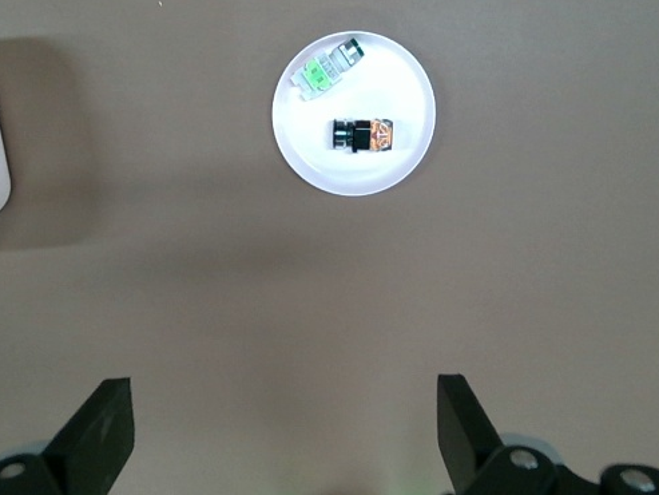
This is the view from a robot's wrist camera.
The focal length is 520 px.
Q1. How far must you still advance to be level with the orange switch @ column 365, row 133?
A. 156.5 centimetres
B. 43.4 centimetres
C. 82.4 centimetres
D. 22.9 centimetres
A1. B.

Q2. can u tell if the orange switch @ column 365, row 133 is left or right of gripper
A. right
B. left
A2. A.

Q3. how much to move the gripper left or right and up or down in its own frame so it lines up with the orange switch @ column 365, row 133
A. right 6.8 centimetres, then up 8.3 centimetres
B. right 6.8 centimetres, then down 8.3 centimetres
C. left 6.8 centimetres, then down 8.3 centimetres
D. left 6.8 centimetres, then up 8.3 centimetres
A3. A.

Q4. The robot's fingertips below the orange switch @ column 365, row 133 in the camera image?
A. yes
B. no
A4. A.

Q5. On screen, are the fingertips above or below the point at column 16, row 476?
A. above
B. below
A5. A.

